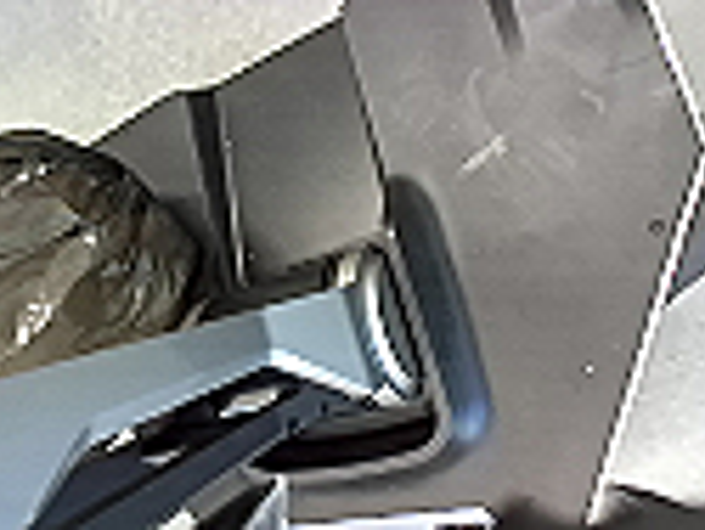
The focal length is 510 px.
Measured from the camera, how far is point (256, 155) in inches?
21.55

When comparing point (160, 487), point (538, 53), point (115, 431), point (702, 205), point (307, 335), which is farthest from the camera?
point (538, 53)

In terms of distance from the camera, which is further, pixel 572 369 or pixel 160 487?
pixel 572 369

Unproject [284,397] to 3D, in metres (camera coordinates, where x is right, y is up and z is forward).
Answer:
(-0.040, -0.078, 0.302)

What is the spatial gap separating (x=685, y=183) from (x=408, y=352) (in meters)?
0.220

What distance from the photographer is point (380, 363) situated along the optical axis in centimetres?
34.1

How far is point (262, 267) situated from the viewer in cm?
52.4

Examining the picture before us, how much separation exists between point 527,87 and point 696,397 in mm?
452

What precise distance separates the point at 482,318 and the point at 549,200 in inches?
3.98

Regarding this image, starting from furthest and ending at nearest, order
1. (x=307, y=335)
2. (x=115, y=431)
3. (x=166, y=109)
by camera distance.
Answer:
(x=166, y=109), (x=307, y=335), (x=115, y=431)

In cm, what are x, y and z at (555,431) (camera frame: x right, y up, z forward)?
(14.4, -11.8, 35.5)

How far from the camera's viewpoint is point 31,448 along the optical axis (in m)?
0.172

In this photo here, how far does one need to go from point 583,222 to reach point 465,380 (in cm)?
14.4

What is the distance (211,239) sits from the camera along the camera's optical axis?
520 mm

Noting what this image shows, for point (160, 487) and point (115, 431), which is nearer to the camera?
point (115, 431)

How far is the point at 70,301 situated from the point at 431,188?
0.924 ft

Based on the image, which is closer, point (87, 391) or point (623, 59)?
point (87, 391)

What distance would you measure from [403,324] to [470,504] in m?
0.146

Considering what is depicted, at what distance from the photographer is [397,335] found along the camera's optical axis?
360 mm

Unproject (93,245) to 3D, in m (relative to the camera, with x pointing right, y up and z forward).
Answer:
(-0.194, 0.015, 0.389)

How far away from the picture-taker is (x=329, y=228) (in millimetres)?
488

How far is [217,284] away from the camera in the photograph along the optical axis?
514mm

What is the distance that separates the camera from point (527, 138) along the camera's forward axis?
0.382 metres
